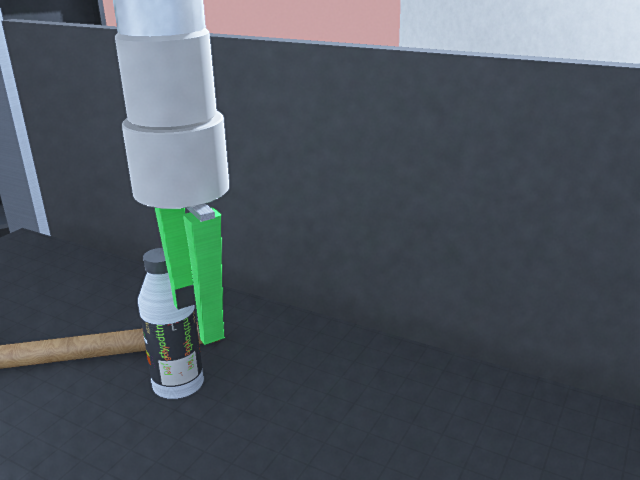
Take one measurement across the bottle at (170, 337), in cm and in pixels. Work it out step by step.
True size ≈ 15.7 cm
Opposite edges: (157, 248), (180, 397)
Apparent size = √((180 − 157)² + (397 − 248)²) = 151 px
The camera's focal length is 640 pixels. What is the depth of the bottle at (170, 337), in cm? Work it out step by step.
Distance = focal length × true size ÷ apparent size = 640 × 15.7 ÷ 151 = 66.5 cm
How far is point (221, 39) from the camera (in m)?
0.763
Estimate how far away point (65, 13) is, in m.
2.186
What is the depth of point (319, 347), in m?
0.723
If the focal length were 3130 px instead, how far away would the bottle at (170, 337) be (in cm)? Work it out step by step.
Distance = focal length × true size ÷ apparent size = 3130 × 15.7 ÷ 151 = 325.4 cm
